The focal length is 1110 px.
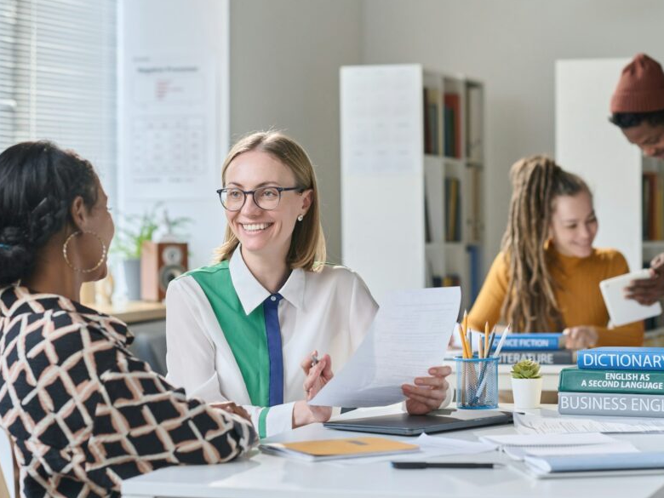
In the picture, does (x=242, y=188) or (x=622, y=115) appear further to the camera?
(x=622, y=115)

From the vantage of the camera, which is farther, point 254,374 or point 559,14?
point 559,14

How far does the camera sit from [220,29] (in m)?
5.15

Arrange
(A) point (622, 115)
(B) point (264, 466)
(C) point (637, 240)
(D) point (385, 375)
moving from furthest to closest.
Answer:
(C) point (637, 240) → (A) point (622, 115) → (D) point (385, 375) → (B) point (264, 466)

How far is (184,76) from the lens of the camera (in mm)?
5112

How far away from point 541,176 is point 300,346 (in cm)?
154

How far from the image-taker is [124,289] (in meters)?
5.09

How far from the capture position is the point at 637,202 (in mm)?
5042

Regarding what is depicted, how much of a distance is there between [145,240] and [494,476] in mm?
3751

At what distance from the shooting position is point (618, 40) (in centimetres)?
595

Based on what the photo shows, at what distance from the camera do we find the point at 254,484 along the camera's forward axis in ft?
4.40

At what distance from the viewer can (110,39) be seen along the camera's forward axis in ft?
16.9

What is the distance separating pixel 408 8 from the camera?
645cm

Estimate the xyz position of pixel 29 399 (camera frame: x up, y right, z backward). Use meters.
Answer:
(-0.19, -0.39, -1.45)

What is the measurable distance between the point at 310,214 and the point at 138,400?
1.00 meters

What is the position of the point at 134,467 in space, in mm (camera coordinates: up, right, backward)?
(-282, -255, -1435)

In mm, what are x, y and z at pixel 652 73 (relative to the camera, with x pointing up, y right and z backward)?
(583, 1065, -3659)

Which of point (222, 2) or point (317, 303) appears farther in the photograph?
point (222, 2)

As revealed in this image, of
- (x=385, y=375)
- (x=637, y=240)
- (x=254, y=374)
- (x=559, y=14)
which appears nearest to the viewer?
(x=385, y=375)

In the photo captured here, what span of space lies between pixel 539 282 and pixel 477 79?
117 inches

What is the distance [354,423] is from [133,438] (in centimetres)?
43

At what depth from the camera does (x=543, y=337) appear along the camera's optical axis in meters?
2.81

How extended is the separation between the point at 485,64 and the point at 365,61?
28.9 inches
